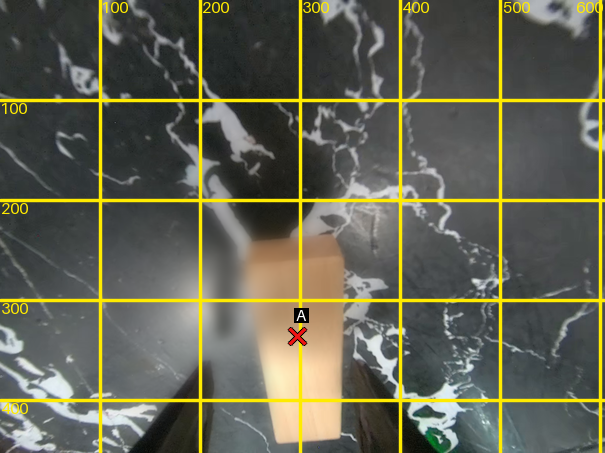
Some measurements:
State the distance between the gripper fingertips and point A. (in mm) 20 mm in a straight line.
